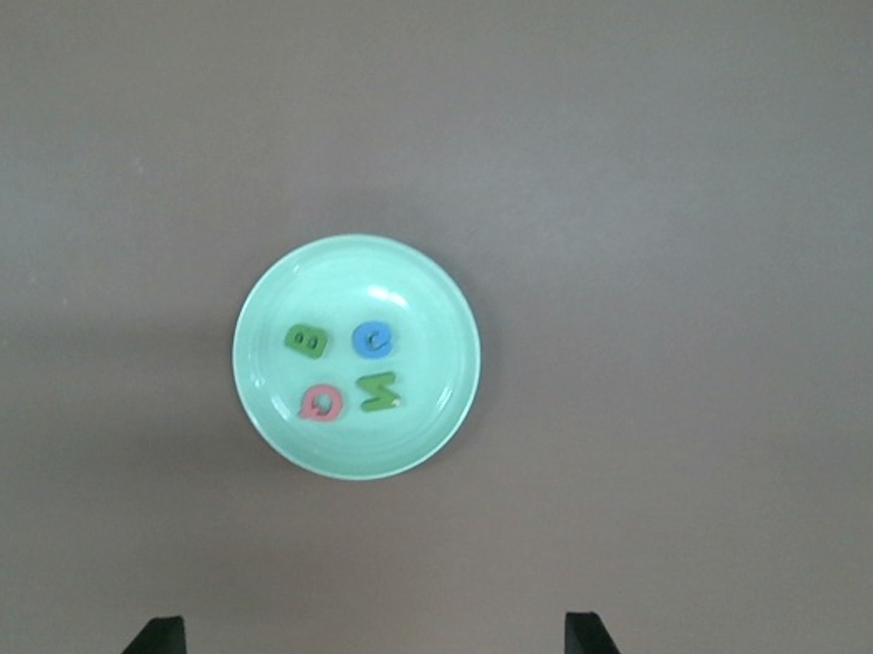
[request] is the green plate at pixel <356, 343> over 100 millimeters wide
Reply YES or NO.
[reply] YES
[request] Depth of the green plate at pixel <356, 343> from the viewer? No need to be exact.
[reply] Maybe 530 millimeters.
